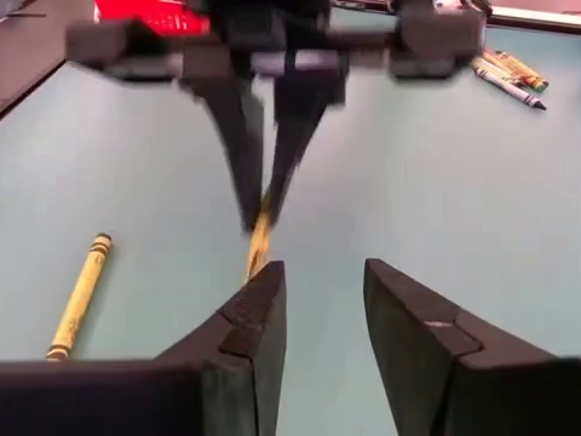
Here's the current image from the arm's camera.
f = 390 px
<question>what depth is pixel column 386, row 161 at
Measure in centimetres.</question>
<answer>30.7 cm.</answer>
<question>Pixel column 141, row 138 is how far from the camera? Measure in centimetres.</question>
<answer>29.8 cm.</answer>
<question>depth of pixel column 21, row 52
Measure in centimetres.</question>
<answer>214.8 cm.</answer>
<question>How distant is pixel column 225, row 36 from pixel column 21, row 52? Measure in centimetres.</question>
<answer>261.1 cm.</answer>
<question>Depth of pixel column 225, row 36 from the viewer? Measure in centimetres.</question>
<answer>16.9 cm.</answer>
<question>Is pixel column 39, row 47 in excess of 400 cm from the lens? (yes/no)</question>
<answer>No.</answer>
